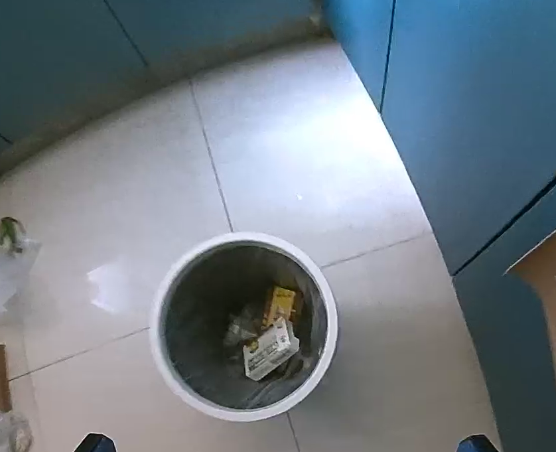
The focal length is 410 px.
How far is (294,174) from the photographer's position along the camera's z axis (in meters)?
0.809

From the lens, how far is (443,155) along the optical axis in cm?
54.3

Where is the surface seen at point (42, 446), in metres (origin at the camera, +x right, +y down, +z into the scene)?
(-0.527, 0.454, 0.698)

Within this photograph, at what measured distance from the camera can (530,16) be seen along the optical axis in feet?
0.808

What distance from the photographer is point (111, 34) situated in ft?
2.447

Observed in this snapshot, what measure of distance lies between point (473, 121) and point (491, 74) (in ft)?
0.272

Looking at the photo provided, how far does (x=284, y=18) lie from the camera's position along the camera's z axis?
0.876 meters

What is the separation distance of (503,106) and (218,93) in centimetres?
69.8

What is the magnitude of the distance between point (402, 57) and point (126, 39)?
56.1cm

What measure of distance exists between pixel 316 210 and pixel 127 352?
0.458m

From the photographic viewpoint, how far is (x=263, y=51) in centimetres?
94.8

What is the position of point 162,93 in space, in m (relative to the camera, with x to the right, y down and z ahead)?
(-0.281, -0.335, 0.953)

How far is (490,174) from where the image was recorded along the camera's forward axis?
1.378 feet

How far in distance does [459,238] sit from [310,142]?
0.374 metres

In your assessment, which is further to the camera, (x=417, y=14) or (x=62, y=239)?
(x=62, y=239)

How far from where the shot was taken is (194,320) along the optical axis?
0.590m

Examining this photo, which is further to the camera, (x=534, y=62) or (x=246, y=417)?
(x=246, y=417)

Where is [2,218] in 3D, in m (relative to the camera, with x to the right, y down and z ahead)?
(-0.732, -0.056, 0.923)

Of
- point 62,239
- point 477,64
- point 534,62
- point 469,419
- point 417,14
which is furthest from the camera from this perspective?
point 62,239

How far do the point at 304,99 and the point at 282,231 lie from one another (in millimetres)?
308

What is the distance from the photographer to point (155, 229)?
2.696 ft

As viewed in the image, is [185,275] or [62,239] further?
[62,239]

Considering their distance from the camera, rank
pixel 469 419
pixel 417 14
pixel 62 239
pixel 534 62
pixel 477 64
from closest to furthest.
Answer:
1. pixel 534 62
2. pixel 477 64
3. pixel 417 14
4. pixel 469 419
5. pixel 62 239
